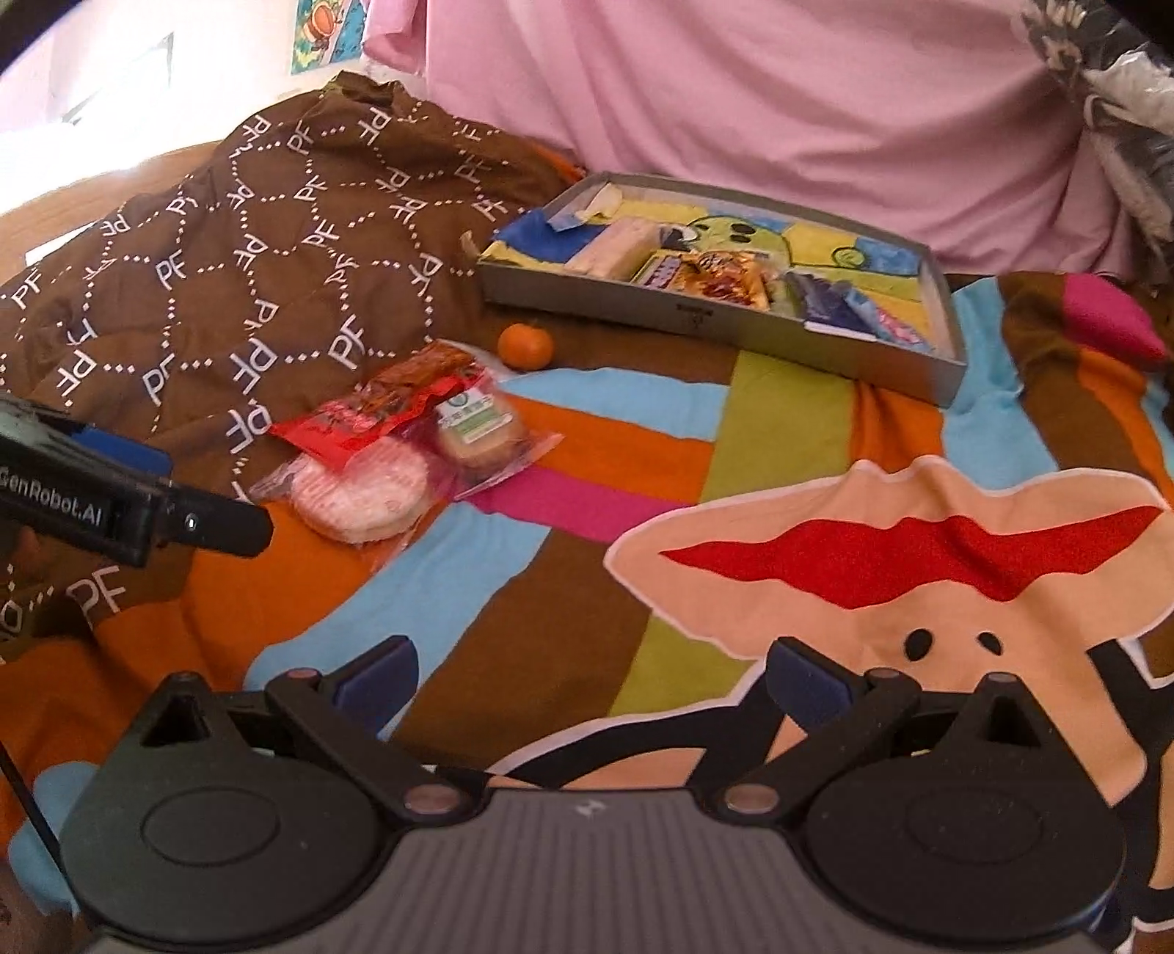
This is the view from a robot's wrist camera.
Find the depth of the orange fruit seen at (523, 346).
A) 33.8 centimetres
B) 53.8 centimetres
A) 33.8 centimetres
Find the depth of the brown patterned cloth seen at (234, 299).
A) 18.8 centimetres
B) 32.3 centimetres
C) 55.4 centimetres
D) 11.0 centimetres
B) 32.3 centimetres
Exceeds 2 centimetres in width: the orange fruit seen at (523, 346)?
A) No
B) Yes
B) Yes
